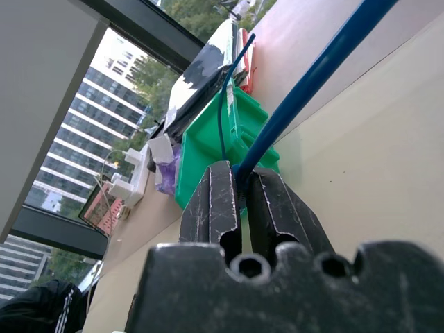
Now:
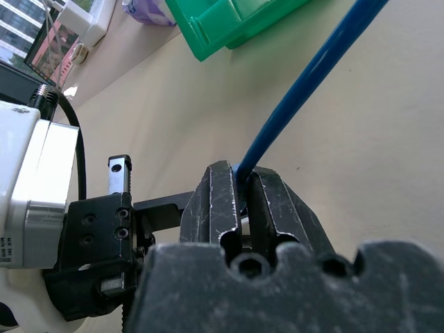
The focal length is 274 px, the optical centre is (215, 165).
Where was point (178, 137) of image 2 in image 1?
hidden
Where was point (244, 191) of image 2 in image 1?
on the gripper
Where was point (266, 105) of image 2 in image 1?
hidden
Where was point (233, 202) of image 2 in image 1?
on the gripper
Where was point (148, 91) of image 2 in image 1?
hidden
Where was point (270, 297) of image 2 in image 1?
on the gripper
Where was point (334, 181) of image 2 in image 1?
out of view
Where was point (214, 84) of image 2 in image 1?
hidden
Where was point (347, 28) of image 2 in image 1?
on the gripper
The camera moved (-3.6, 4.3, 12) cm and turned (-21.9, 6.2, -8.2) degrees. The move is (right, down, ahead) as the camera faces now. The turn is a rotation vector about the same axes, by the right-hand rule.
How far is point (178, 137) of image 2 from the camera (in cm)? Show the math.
Same point in image 1: hidden, so can't triangulate
Depth: about 24.2 cm
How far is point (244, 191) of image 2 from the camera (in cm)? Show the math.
Same point in image 1: it moves with the camera, so can't triangulate
Depth: about 9.4 cm
